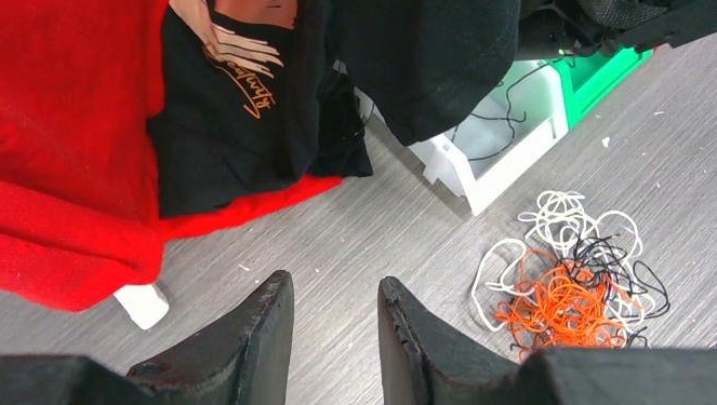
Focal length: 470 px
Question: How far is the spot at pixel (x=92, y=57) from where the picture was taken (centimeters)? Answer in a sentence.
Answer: The estimated depth of the spot at pixel (x=92, y=57) from the camera is 29.0 cm.

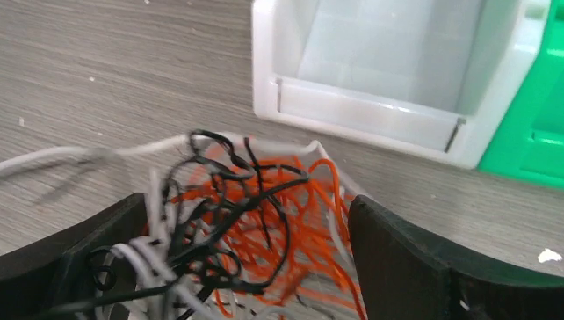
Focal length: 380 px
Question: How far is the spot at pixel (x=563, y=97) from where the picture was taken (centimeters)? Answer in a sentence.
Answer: The estimated depth of the spot at pixel (x=563, y=97) from the camera is 21.8 cm.

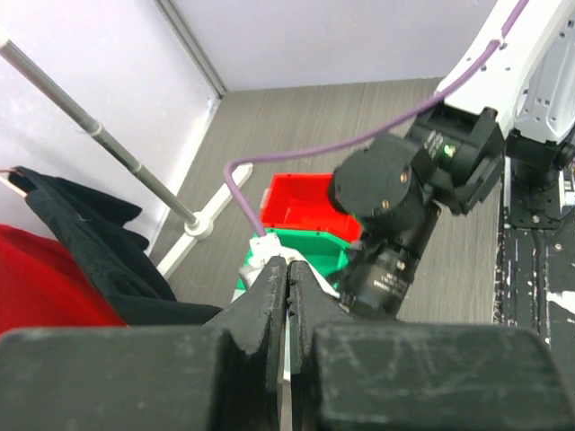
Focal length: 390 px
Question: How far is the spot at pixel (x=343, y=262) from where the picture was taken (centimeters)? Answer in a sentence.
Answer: The estimated depth of the spot at pixel (x=343, y=262) from the camera is 66.5 cm.

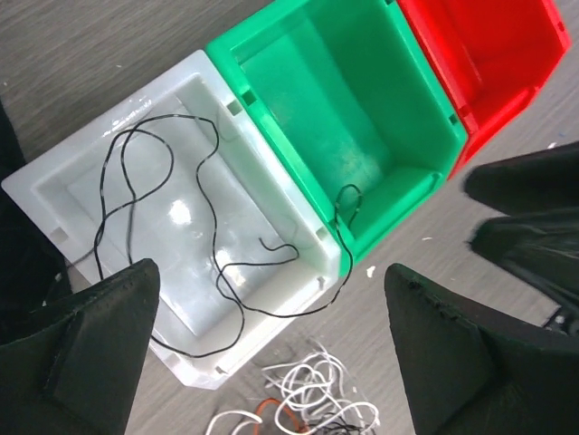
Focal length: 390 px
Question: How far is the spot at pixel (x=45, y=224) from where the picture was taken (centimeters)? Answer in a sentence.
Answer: The estimated depth of the spot at pixel (x=45, y=224) from the camera is 18.5 cm.

